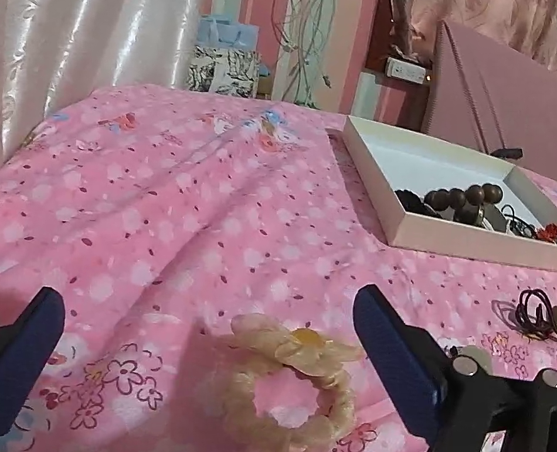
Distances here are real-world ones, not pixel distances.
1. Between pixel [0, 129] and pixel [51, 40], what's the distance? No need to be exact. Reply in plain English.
10 cm or so.
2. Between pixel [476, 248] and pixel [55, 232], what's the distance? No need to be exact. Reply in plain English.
35 cm or so.
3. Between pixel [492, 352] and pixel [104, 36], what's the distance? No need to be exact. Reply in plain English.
56 cm or so.
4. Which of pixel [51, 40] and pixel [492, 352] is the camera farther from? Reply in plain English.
Pixel [51, 40] is more distant.
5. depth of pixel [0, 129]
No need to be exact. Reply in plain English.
That's 25 cm.
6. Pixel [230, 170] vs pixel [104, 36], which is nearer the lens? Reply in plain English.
Pixel [230, 170], I think.
